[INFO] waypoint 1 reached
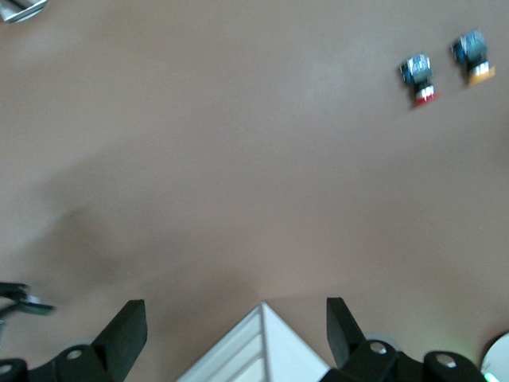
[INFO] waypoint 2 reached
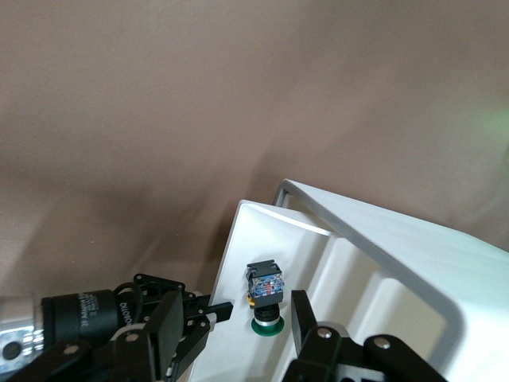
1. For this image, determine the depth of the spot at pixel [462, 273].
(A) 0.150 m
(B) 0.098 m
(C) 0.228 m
C
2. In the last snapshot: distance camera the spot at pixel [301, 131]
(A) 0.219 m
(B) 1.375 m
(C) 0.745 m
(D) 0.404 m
D
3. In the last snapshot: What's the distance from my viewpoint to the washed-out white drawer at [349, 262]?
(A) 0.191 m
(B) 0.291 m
B
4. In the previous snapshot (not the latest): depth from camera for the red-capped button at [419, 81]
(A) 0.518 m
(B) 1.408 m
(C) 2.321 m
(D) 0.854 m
A
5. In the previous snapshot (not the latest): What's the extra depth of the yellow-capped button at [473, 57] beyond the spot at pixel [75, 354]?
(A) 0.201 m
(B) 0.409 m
B
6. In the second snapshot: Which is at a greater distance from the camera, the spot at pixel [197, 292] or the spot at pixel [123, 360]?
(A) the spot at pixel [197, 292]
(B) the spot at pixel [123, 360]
A
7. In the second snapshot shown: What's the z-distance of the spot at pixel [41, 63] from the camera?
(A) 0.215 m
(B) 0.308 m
B
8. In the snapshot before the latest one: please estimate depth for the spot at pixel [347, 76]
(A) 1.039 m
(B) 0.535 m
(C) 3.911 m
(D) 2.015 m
B
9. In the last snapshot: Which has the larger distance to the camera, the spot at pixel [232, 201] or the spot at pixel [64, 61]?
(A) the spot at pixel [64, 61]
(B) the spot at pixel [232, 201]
B
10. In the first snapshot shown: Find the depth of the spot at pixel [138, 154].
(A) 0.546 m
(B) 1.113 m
A
